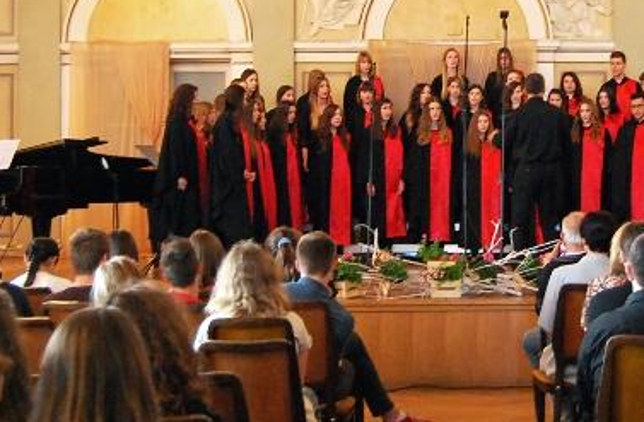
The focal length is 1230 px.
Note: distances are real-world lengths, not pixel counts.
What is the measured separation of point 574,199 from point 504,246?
0.80 m

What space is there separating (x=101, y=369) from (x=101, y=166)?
27.8 ft

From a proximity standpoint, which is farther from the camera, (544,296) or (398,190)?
(398,190)

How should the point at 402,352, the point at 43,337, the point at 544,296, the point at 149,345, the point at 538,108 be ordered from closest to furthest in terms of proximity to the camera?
the point at 149,345 < the point at 43,337 < the point at 544,296 < the point at 402,352 < the point at 538,108

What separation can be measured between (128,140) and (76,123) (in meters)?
0.62

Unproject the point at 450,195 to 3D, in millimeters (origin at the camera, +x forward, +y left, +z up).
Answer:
(11923, -1244, 148)

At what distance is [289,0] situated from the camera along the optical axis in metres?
13.8

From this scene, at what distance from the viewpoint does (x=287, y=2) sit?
1383 cm

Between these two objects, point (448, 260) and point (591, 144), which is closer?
point (448, 260)

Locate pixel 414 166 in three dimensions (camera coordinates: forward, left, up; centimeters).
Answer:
(1196, -90, 43)

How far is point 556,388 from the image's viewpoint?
18.4 ft

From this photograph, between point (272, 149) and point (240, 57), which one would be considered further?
point (240, 57)

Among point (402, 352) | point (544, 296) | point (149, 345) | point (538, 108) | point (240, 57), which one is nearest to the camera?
point (149, 345)

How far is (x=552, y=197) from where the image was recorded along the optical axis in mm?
11002

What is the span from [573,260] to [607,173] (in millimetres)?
4874

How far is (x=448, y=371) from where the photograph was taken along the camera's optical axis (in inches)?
307

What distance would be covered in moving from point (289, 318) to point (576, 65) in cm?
975

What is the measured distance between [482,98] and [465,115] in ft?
1.96

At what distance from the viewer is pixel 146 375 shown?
2.17m

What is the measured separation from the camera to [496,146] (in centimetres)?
1157

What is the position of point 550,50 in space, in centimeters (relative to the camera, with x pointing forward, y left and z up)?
(1356, -256, 179)

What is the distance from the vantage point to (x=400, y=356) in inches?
308

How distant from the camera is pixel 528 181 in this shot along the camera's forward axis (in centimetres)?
1100
